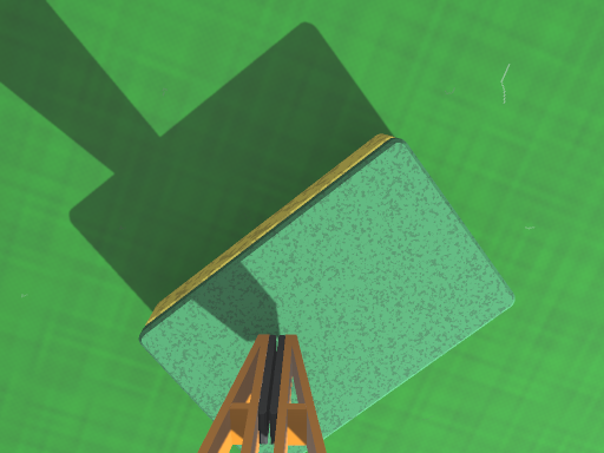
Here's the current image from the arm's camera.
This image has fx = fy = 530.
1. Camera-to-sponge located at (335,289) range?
approx. 144mm
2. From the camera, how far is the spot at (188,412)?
approx. 177mm
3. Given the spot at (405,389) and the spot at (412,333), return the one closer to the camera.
the spot at (412,333)
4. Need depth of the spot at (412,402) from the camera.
approx. 181mm
